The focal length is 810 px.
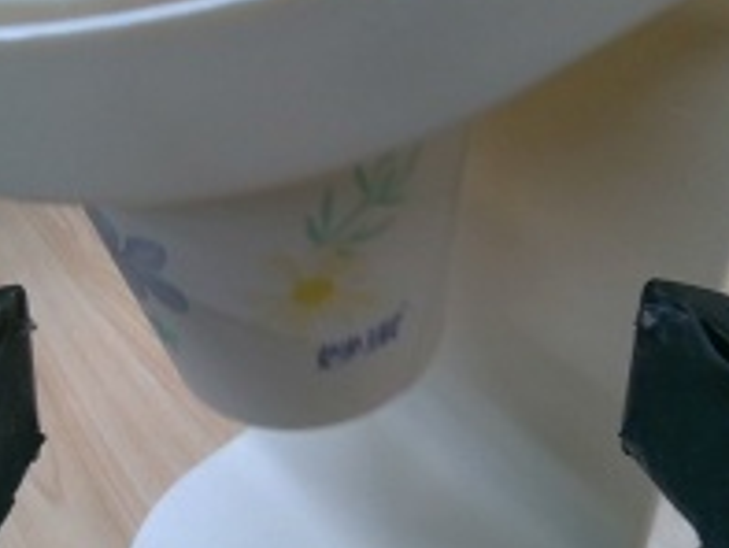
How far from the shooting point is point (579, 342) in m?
0.168

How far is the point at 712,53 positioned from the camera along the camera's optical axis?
11.7 centimetres

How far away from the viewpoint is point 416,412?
0.236m

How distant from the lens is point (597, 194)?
145 millimetres

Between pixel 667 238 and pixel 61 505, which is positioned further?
pixel 61 505

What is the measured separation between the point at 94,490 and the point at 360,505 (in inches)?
3.43

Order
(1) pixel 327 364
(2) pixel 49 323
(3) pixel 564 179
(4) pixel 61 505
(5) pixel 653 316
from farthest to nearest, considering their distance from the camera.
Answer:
(2) pixel 49 323 → (4) pixel 61 505 → (3) pixel 564 179 → (1) pixel 327 364 → (5) pixel 653 316

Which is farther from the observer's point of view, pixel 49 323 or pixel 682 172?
pixel 49 323

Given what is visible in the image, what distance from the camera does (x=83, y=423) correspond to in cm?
26.6

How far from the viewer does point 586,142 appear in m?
0.141

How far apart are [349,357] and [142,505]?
0.471ft

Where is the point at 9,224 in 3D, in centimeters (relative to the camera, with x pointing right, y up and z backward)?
(-16.3, 2.3, -35.1)

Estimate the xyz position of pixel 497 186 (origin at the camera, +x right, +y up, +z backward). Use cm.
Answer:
(2.6, 1.7, -16.4)

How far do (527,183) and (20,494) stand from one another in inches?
7.41

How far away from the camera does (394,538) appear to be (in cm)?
21.6

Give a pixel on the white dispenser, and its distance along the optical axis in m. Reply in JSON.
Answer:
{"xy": [630, 249], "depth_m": 0.146}

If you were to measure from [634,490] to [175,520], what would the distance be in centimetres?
12.1

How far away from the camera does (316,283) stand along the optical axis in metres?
0.113
